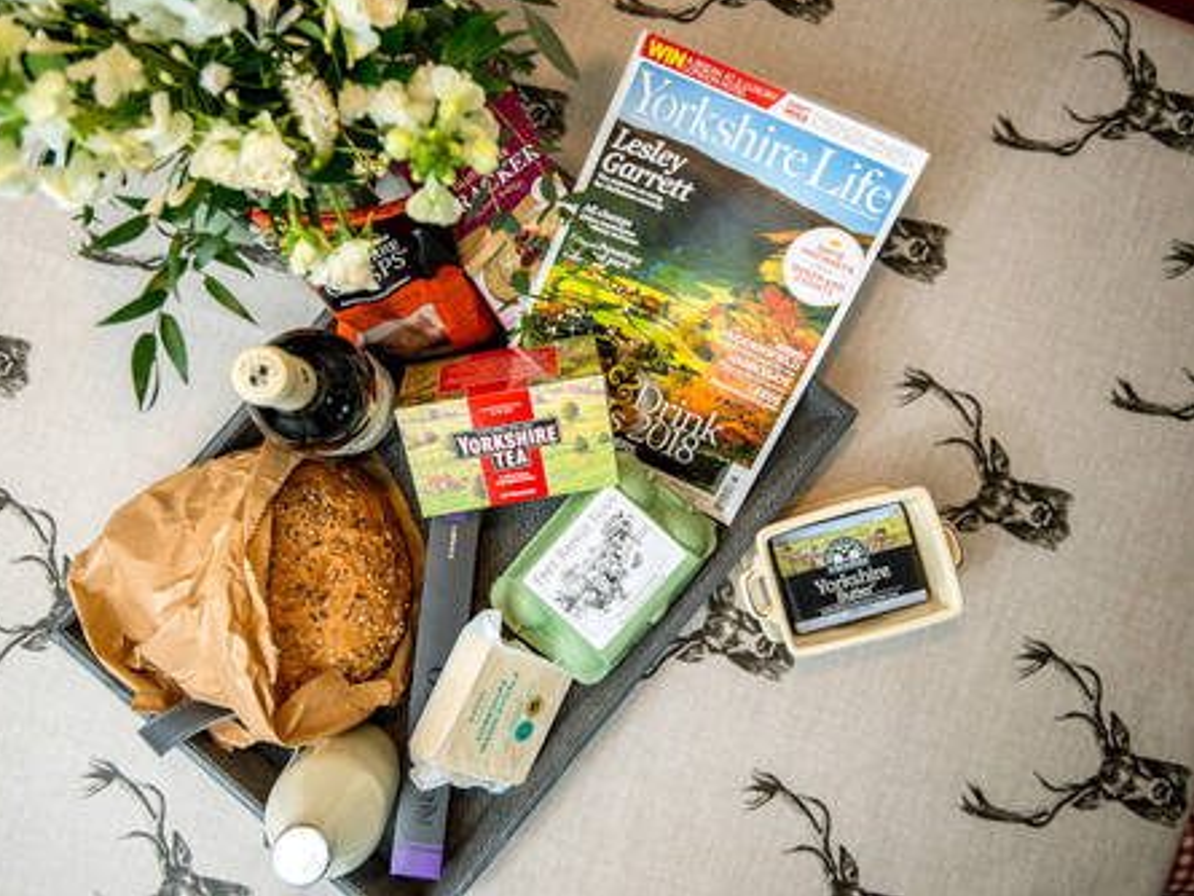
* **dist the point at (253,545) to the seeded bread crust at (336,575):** 5.8 cm.
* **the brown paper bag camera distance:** 65.3 cm.
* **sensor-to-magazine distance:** 72.5 cm.
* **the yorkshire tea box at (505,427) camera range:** 68.6 cm.
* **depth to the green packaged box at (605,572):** 71.2 cm.
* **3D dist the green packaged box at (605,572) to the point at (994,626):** 29.7 cm.
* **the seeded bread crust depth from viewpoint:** 68.3 cm.
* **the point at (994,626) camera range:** 76.0 cm.
